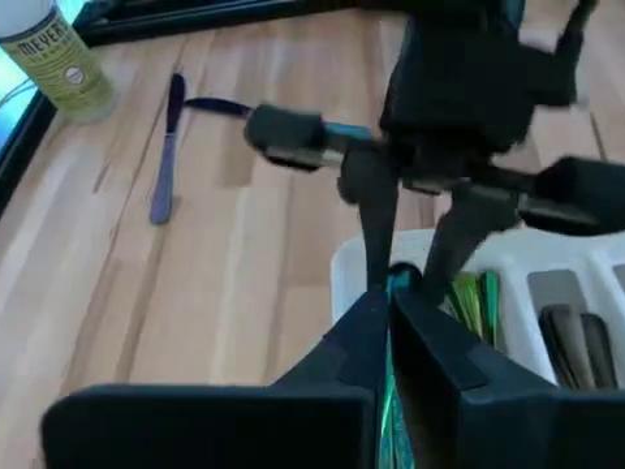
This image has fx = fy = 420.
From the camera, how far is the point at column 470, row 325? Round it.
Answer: About 29 cm
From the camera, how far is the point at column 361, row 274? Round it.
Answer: About 30 cm
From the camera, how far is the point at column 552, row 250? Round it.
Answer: About 30 cm
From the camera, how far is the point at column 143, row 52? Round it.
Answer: About 60 cm
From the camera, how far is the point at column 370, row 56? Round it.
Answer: About 49 cm
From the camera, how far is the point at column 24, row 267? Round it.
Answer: About 43 cm
